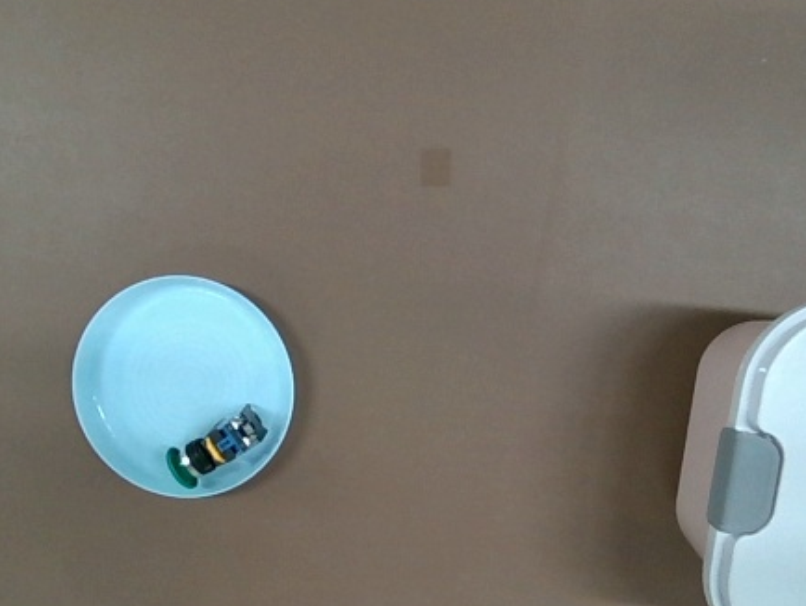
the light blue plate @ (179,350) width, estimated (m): 0.185
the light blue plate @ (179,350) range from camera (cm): 60.3
